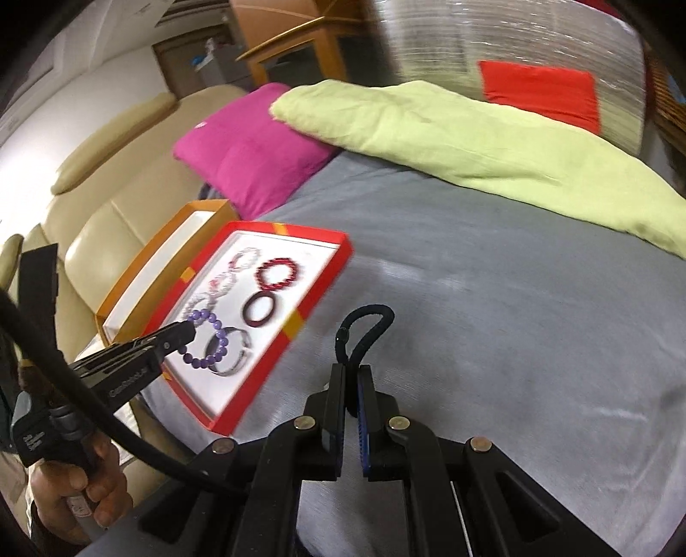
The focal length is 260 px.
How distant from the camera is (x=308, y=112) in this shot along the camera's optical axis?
394 mm

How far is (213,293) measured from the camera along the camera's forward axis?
0.355 meters

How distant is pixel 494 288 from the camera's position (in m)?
0.248

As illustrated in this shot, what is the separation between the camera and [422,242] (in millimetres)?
318

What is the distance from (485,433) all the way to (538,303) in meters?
0.145

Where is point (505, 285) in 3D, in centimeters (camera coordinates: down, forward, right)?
(-1.7, 24.7, 17.0)

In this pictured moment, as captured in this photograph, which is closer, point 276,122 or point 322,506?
point 322,506

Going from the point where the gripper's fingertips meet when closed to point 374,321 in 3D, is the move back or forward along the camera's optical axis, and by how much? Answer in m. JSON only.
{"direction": "forward", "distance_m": 0.134}

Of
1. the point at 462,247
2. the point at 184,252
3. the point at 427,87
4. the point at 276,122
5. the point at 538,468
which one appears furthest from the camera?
the point at 427,87

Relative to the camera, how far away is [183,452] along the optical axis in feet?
0.998

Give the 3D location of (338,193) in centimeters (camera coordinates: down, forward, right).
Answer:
(-19.0, 43.2, -1.7)

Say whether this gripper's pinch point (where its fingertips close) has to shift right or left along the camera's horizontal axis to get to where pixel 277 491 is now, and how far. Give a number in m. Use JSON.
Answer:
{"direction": "left", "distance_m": 0.017}

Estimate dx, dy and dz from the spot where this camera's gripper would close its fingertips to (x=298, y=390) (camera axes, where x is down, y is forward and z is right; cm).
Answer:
(4.7, 10.6, -4.7)

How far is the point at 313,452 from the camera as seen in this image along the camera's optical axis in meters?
0.068

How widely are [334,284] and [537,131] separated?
0.434 m

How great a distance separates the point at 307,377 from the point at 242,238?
0.982 feet

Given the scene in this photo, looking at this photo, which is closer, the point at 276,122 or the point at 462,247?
the point at 462,247

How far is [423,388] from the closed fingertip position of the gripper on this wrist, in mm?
108

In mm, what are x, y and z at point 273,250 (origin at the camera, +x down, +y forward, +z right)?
(-77, 375, -109)

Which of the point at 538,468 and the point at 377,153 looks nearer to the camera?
the point at 538,468

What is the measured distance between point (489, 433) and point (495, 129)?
0.434 metres

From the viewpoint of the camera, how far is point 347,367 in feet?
0.397

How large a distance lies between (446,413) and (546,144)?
437mm

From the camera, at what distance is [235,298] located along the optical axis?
1.090 feet

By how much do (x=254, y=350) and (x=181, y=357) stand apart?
0.134 meters

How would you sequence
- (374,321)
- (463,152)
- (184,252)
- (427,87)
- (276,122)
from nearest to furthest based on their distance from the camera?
(374,321)
(463,152)
(184,252)
(276,122)
(427,87)

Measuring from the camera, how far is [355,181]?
1.462 ft
